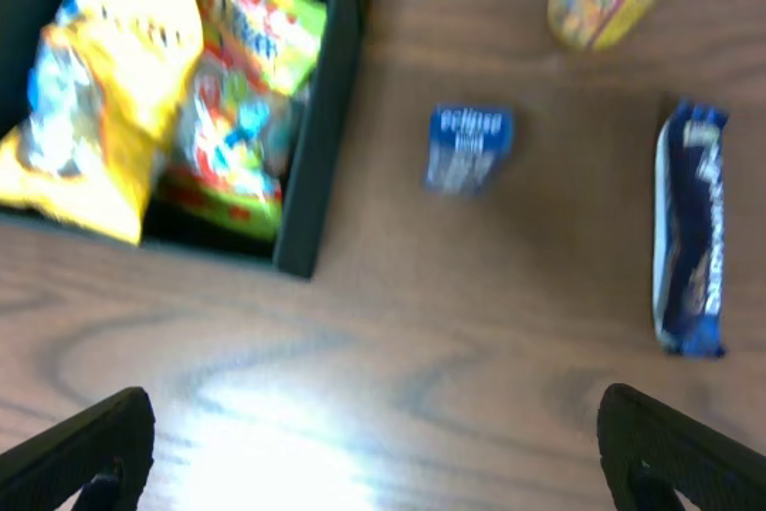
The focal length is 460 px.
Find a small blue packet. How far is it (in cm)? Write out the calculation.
Pixel: (690, 142)
Opposite edges: (688, 355), (691, 102)
Span in pixels = √((691 - 688)² + (355 - 102)²) = 253 px
Actual span ≈ 14.9 cm
Depth = focal length · actual span / span in pixels = 460 · 14.9 / 253 = 27.1 cm
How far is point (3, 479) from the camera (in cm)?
6.2
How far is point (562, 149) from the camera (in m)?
0.296
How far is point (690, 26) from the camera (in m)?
0.300
